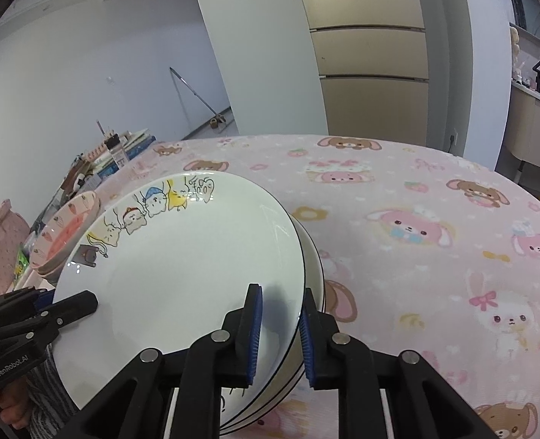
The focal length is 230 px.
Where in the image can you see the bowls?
(68,233)

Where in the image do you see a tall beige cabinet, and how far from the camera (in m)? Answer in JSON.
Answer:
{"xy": [368, 55], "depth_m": 0.772}

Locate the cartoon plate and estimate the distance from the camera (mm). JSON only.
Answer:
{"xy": [186, 267], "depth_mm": 166}

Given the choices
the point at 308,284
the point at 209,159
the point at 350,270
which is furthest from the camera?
the point at 209,159

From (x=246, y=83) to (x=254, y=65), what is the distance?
180 millimetres

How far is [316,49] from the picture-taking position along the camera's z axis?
852mm

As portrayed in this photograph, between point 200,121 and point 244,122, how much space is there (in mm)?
1519

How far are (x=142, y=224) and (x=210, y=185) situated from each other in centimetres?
7.7

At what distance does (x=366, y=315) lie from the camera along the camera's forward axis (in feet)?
0.477

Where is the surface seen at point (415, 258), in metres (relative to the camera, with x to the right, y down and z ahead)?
(0.123, 0.032, 0.167)

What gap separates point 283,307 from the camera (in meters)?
0.111

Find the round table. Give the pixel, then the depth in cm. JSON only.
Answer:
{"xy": [447, 215], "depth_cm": 19.1}

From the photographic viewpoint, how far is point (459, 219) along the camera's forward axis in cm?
18.3

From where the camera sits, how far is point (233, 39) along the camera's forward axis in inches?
53.87

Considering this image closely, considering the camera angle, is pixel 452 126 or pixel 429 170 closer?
pixel 429 170

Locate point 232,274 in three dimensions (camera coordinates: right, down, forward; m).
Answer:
(-0.026, 0.037, 0.152)

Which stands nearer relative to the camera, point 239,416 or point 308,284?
point 239,416

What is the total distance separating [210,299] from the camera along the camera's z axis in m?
0.145

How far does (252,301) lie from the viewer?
0.327 ft

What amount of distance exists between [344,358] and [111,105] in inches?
111.50

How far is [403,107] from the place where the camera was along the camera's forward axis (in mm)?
860
